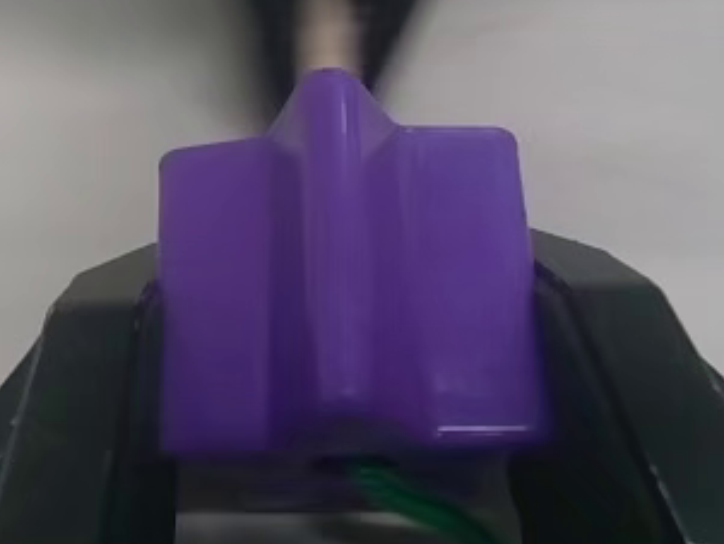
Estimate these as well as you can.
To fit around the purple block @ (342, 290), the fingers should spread 3.0 cm.
